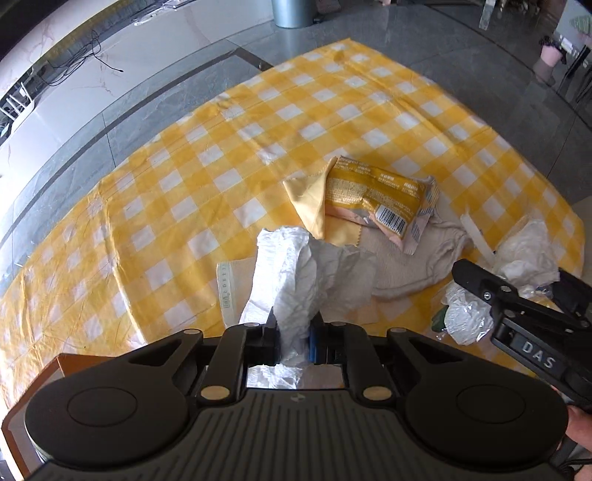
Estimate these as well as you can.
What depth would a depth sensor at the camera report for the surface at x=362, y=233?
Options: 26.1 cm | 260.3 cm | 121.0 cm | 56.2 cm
26.1 cm
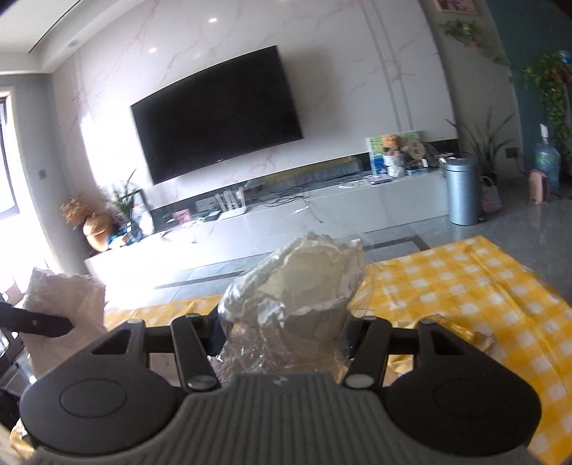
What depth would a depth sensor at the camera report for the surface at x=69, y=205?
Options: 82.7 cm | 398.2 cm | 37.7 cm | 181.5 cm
181.5 cm
